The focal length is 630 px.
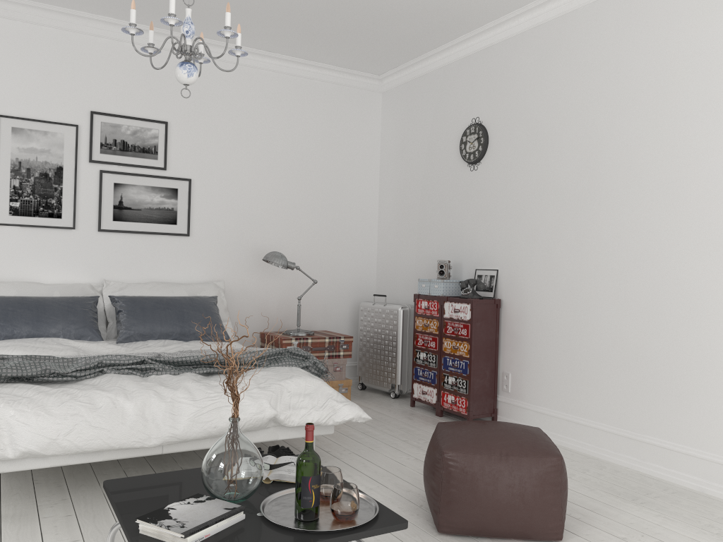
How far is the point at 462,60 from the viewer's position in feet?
16.9

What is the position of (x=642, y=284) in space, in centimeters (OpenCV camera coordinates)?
(165, 8, 367)

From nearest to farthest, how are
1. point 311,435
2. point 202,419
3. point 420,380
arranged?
1. point 311,435
2. point 202,419
3. point 420,380

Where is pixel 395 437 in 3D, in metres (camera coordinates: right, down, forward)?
(0.23, 1.12, 4.21)

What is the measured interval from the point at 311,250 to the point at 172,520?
4.13 metres

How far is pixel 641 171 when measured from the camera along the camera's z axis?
370cm

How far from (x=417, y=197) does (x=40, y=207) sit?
3.09m

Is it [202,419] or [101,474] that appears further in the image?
[101,474]

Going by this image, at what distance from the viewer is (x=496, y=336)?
466 cm

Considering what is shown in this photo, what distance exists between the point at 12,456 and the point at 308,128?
157 inches

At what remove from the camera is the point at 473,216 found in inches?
197

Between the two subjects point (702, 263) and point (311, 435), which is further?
point (702, 263)

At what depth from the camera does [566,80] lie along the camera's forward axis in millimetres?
4207

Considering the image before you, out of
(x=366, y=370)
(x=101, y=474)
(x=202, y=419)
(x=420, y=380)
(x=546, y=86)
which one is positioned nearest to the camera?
(x=202, y=419)

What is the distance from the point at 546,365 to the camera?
4.29 meters

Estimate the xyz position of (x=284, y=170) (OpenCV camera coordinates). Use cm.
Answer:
(-70, -92, 574)

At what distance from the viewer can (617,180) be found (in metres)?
3.84

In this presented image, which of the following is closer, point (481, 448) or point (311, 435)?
point (311, 435)

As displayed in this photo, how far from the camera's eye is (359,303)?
243 inches

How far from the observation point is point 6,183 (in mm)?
4625

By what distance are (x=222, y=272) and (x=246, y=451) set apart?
3513 mm

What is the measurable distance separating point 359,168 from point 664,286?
3.30 metres

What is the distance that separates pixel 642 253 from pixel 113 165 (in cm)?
393
